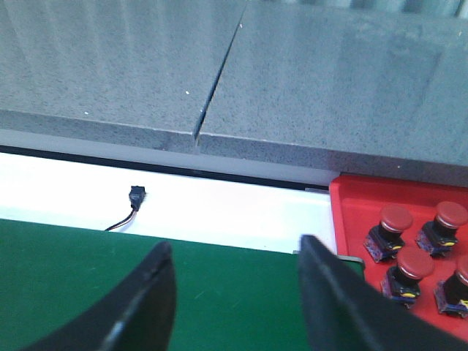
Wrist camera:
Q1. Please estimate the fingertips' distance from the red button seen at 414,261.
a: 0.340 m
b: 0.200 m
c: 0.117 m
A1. a

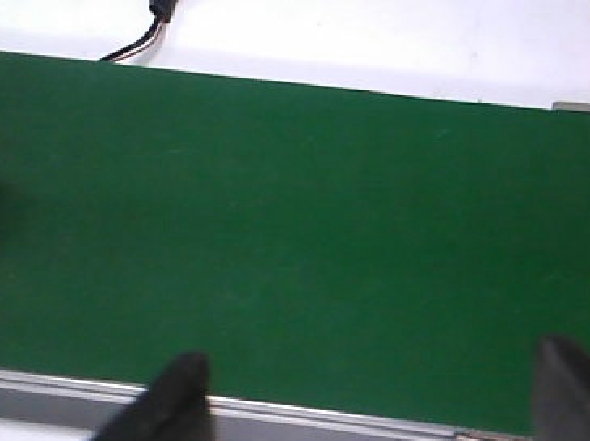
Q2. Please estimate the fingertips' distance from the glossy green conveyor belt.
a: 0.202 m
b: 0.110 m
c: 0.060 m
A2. a

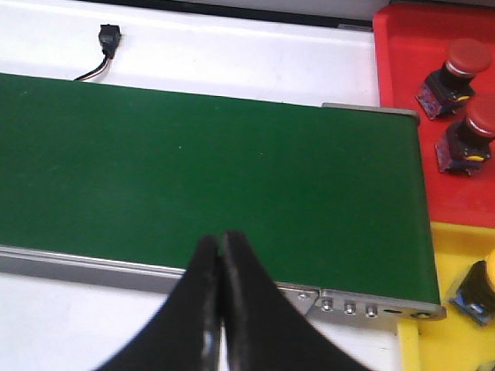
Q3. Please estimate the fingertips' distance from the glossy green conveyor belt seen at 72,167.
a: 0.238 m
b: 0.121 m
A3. a

